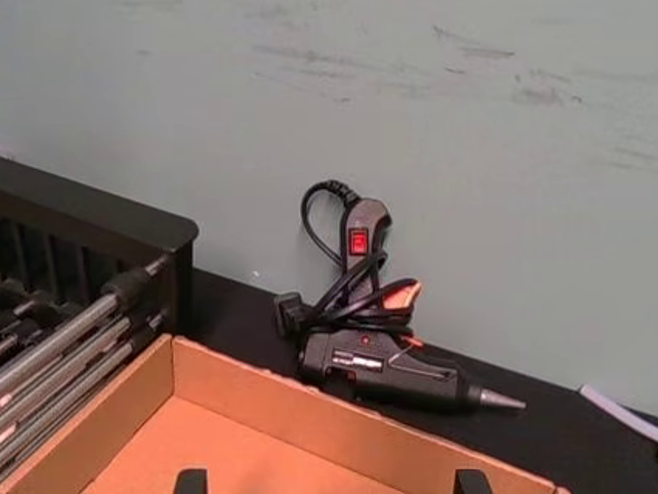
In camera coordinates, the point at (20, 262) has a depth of 13.4 inches.
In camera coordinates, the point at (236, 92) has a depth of 14.3 inches.
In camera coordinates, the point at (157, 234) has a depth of 11.7 inches.
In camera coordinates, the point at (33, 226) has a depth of 12.8 inches.
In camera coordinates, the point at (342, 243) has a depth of 13.6 inches.
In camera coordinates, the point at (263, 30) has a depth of 13.4 inches.
